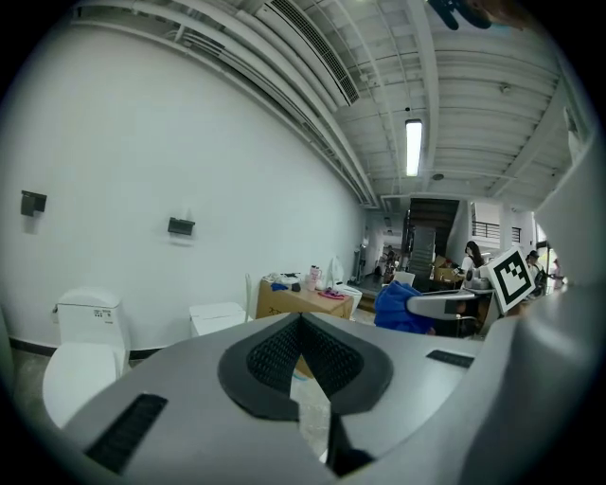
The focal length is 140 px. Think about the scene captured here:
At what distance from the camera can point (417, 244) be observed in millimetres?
2635

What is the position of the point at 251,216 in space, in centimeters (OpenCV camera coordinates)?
(-45.2, -25.8, 126.7)

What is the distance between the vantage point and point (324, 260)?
237.9 cm

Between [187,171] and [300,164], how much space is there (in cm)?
132.0

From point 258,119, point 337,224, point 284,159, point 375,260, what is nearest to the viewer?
point 258,119

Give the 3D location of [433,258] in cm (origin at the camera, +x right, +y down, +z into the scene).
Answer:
(283.2, 29.5, 239.3)

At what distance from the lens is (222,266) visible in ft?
3.609

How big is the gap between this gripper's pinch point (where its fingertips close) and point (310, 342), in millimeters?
26

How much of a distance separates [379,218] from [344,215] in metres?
2.115

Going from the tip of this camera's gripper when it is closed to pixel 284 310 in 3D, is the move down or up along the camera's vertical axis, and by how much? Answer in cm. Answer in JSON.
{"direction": "down", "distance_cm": 51.7}

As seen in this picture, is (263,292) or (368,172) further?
(368,172)

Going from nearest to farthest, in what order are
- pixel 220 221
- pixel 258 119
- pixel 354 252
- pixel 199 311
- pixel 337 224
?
pixel 199 311
pixel 220 221
pixel 258 119
pixel 337 224
pixel 354 252

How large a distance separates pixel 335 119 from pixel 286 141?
2.969ft

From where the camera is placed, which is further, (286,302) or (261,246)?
(261,246)

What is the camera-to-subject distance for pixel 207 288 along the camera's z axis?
100.4 centimetres

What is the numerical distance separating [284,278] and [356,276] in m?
2.609

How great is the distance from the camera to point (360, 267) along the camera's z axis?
3.543m

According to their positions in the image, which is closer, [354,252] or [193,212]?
[193,212]

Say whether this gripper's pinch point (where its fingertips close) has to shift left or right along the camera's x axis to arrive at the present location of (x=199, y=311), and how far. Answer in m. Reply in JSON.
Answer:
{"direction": "left", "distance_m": 0.712}

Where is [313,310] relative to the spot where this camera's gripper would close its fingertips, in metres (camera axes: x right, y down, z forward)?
(0.093, 0.439, 0.897)

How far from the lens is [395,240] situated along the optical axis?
3.927m

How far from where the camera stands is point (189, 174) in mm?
811

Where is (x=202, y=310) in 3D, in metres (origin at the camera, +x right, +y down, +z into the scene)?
(-0.695, 0.468, 0.844)

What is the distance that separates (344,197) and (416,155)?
1.530 m

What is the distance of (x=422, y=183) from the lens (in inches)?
92.11

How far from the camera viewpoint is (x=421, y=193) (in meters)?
2.439

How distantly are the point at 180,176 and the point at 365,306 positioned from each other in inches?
149.44
